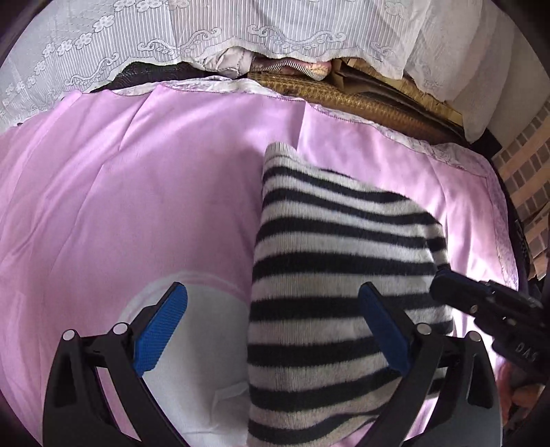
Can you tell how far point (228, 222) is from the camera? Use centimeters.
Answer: ~19.8 cm
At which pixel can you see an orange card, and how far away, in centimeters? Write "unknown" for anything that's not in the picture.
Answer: unknown
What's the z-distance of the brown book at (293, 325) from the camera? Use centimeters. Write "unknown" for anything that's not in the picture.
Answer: unknown
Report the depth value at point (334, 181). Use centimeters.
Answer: ~18.5 cm
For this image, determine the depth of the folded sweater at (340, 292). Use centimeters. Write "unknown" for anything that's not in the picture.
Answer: ~12.5 cm
